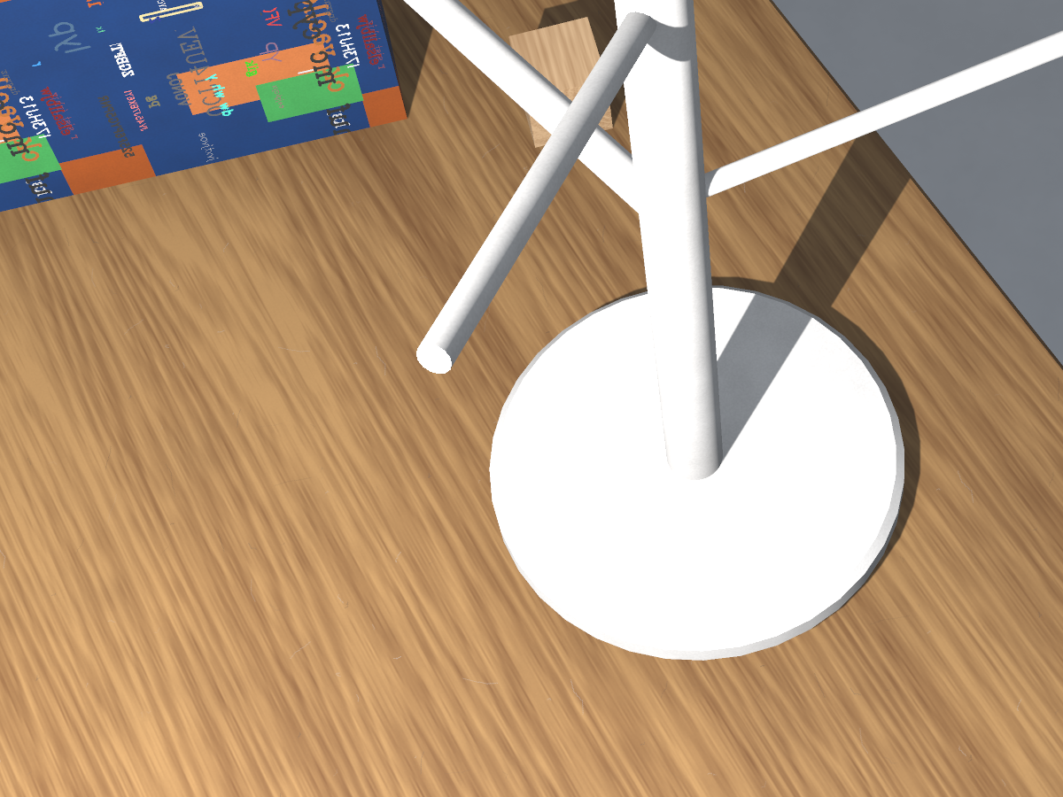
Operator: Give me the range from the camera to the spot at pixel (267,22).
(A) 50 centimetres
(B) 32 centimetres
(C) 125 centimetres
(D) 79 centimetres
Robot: (D) 79 centimetres
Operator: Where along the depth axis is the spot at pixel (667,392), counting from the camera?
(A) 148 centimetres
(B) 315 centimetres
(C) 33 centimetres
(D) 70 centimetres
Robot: (D) 70 centimetres
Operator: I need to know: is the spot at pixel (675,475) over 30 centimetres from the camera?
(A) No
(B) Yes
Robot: (B) Yes
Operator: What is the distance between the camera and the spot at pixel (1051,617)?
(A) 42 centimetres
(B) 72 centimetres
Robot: (B) 72 centimetres
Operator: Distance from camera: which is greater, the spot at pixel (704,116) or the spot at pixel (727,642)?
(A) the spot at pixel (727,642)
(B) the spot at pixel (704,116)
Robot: (B) the spot at pixel (704,116)
